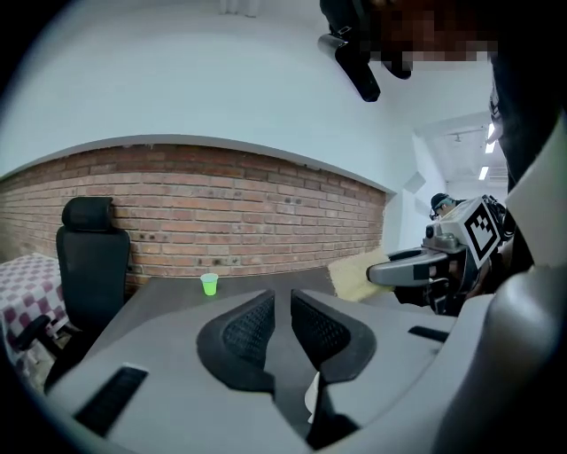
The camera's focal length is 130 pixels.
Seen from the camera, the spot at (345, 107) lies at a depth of 78.7 cm.
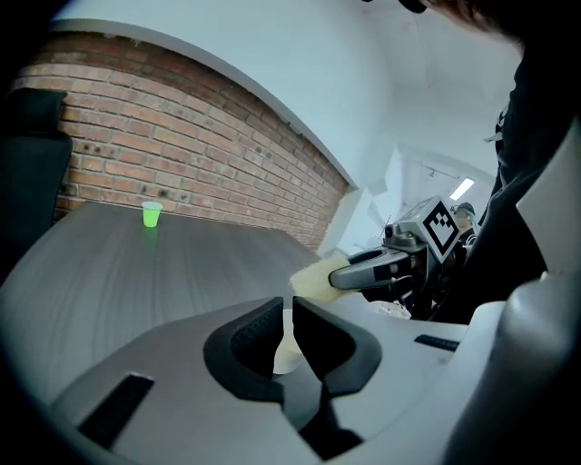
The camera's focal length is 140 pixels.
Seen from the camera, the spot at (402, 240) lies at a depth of 16.5 cm.
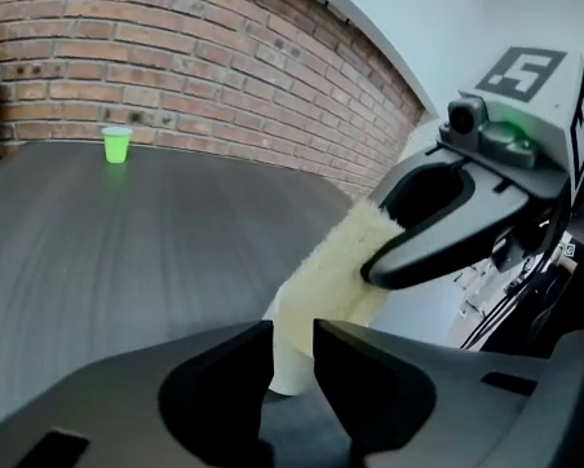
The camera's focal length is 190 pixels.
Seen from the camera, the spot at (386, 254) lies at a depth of 10.4 cm.
